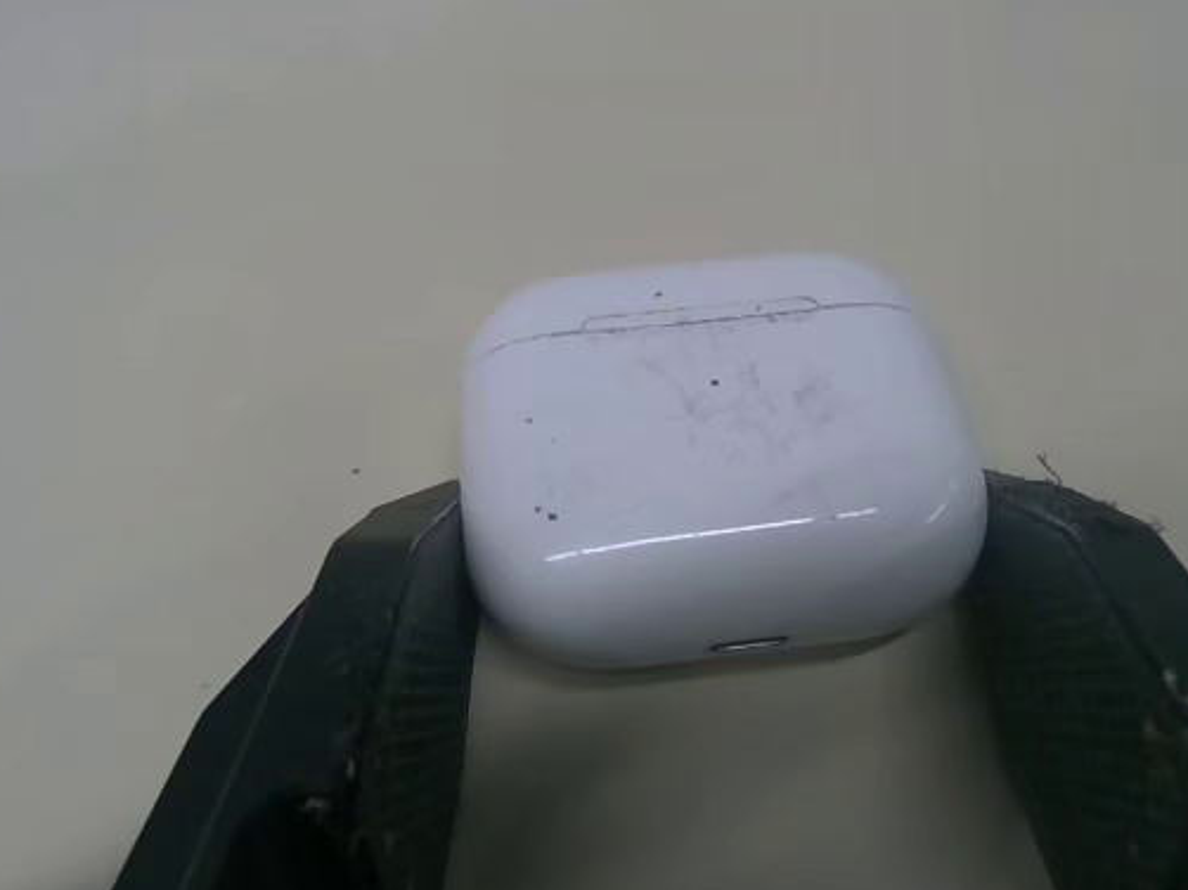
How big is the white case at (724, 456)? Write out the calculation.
Actual size: about 4.8 cm
Edge pixels: (462, 487), (965, 429)
Size in pixels = sqrt((965 - 462)^2 + (487 - 429)^2) = 506 px
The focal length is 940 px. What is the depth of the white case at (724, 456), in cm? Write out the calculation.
Depth = focal length * actual size / size in pixels = 940 * 4.8 / 506 = 8.9 cm
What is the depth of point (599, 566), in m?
0.081
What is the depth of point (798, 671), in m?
0.100
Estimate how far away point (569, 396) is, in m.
0.090
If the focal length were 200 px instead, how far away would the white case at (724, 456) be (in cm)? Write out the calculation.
Depth = focal length * actual size / size in pixels = 200 * 4.8 / 506 = 1.9 cm
